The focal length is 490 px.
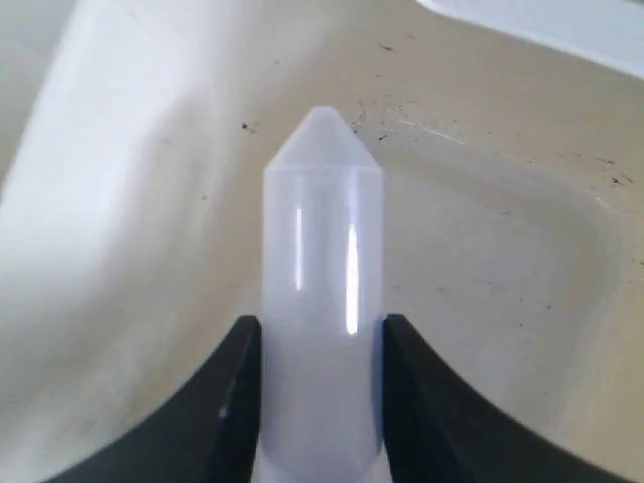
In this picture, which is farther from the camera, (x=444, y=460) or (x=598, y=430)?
(x=598, y=430)

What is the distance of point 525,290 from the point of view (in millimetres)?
206

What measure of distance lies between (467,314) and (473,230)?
0.116 feet

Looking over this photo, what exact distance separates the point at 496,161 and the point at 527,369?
0.09 metres

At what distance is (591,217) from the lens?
0.20 metres

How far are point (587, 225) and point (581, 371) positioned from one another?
2.27 inches

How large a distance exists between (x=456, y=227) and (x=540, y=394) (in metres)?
0.07

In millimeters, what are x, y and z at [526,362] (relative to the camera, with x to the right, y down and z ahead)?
(84, 58, 205)

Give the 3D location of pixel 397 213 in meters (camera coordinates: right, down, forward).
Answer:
(0.034, -0.003, 0.217)

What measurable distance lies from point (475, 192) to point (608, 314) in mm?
69

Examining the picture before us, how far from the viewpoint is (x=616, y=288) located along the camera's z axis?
0.20m

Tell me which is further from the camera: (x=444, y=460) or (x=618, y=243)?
(x=618, y=243)

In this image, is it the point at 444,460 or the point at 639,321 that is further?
the point at 639,321

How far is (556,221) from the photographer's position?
20.3 centimetres

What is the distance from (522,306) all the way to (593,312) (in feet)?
0.09

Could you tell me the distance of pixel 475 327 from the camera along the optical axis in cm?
21.0

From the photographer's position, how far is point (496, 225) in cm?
20.9

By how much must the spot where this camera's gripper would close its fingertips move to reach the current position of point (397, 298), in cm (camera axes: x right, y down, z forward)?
(3.4, 0.2, 9.6)

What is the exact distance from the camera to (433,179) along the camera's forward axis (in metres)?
0.21

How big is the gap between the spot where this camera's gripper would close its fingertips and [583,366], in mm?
132

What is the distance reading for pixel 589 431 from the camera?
0.19 meters

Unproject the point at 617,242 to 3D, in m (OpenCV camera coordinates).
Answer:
(0.117, 0.009, 0.198)

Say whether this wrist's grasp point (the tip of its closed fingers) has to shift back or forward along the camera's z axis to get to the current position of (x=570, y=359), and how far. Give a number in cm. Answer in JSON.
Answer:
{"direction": "forward", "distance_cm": 7.9}

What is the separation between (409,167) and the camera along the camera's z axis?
0.712 ft
